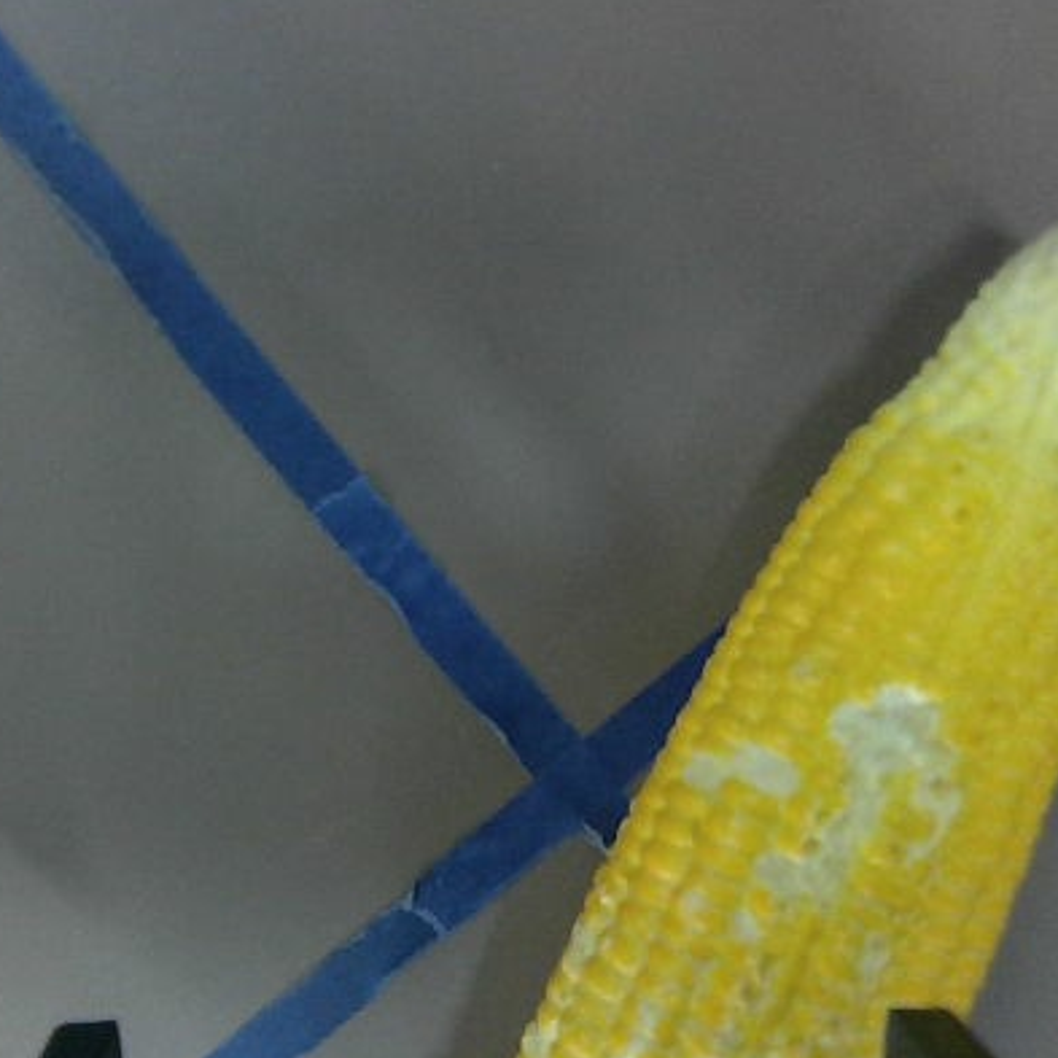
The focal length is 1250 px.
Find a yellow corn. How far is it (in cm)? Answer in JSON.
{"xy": [811, 873], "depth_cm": 15.6}
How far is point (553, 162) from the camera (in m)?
0.187
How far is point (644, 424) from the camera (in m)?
0.190
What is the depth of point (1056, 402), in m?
0.158
